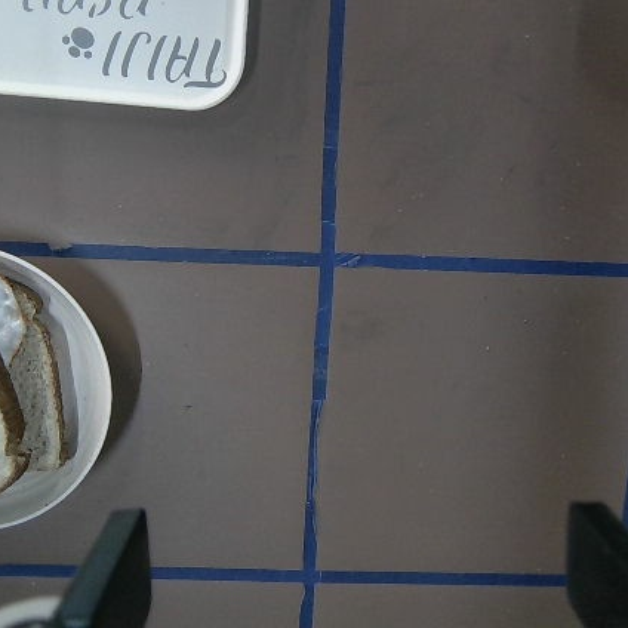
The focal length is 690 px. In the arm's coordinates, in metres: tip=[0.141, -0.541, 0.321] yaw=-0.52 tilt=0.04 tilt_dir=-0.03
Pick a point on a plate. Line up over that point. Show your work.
Plate: pixel (34, 493)
Spot straight below the gripper: (304, 313)
Offset right in the image ≈ -0.194 m
Offset up in the image ≈ -0.126 m
Image right, in the arm's axes = (cos(yaw), sin(yaw)) = (cos(-0.52), sin(-0.52)) = (0.868, -0.497)
Image up, in the arm's axes = (-sin(yaw), cos(yaw)) = (0.497, 0.868)
Move = offset right * image right + offset up * image up = -0.194 * (0.868, -0.497) + (-0.126) * (0.497, 0.868) = (-0.231, -0.013) m
Goal = tip + move = (0.141, -0.541) + (-0.231, -0.013) = (-0.090, -0.554) m
Distance to move = sqrt((-0.231)^2 + (-0.013)^2) = 0.231 m
Lined up already (within 0.02 m)? 0.231 >= 0.02, so no
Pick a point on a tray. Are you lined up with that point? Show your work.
Tray: pixel (99, 9)
Spot straight below the gripper: (304, 313)
Offset right in the image ≈ -0.129 m
Offset up in the image ≈ 0.203 m
Image right, in the arm's axes = (cos(yaw), sin(yaw)) = (cos(-0.52), sin(-0.52)) = (0.868, -0.497)
Image up, in the arm's axes = (-sin(yaw), cos(yaw)) = (0.497, 0.868)
Move = offset right * image right + offset up * image up = -0.129 * (0.868, -0.497) + 0.203 * (0.497, 0.868) = (-0.011, 0.240) m
Goal = tip + move = (0.141, -0.541) + (-0.011, 0.240) = (0.130, -0.301) m
Distance to move = sqrt((-0.011)^2 + 0.240^2) = 0.240 m
Lined up (within 0.02 m)? 0.240 >= 0.02, so no
